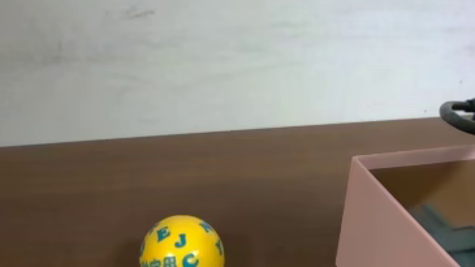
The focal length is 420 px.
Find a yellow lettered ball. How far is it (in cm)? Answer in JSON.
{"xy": [181, 252], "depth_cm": 32.0}
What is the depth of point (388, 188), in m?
0.323
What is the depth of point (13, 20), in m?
0.532
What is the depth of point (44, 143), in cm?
62.0
